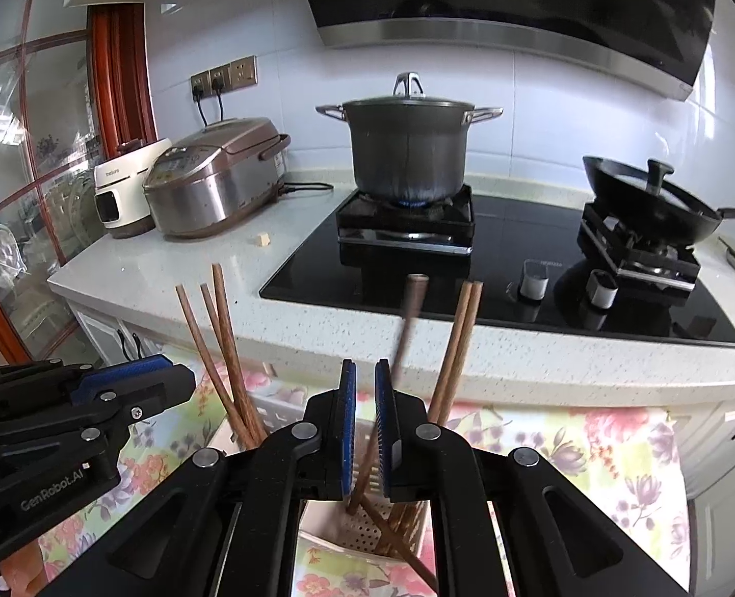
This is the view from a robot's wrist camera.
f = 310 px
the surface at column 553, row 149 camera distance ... 62.0 cm
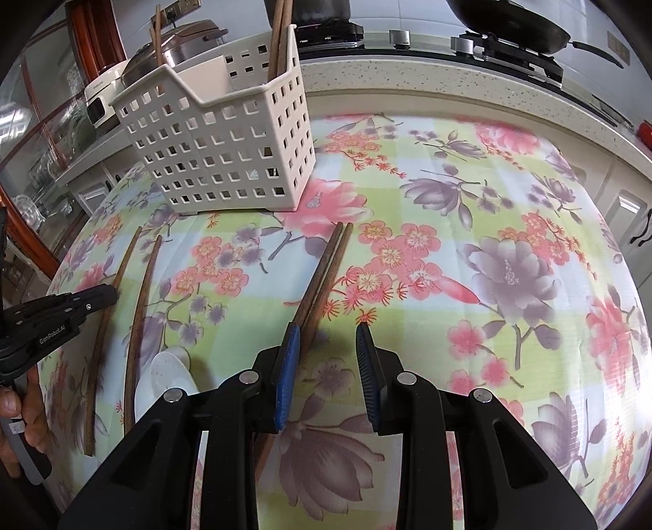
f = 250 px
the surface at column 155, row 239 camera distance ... 22.0 cm
